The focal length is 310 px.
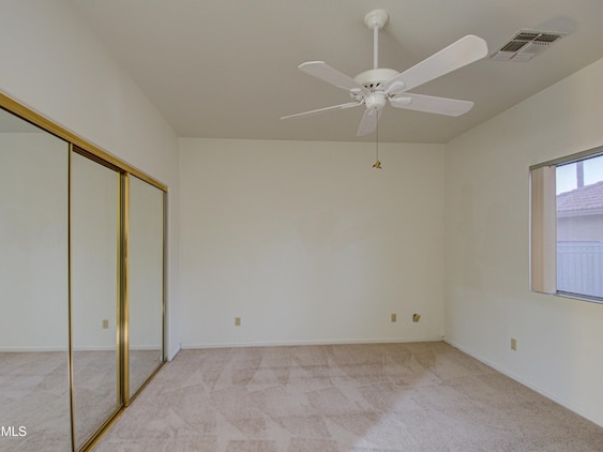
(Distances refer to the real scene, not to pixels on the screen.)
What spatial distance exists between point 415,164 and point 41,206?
4054mm

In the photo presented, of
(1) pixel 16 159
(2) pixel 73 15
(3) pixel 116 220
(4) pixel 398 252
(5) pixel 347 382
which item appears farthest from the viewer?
(4) pixel 398 252

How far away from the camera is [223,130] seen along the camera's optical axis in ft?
11.9

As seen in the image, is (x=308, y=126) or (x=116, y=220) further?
(x=308, y=126)

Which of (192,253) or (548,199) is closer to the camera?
(548,199)

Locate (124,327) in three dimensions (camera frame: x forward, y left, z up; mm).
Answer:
(2439, 1426, -816)

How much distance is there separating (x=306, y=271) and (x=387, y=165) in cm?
182

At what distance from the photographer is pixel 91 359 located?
78.9 inches

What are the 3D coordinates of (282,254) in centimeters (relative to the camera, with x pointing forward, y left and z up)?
(404, 26, -37)

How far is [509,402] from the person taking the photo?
2660 millimetres

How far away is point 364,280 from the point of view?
4.15 meters

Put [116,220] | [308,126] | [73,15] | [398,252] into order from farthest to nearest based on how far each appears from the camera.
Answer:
[398,252], [308,126], [116,220], [73,15]

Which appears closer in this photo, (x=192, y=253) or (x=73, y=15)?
(x=73, y=15)

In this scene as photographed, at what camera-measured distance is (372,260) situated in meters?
4.17

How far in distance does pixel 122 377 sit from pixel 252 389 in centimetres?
110

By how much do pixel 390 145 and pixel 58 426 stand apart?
4254 mm

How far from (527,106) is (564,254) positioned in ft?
4.57

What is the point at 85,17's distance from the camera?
5.75 feet

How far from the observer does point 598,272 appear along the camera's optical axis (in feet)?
7.85

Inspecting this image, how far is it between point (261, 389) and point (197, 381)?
2.14ft

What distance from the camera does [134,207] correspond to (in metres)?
2.64

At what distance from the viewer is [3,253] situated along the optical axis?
4.46 ft

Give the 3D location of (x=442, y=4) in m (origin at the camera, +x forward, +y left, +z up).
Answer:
(1.73, -0.79, 1.23)
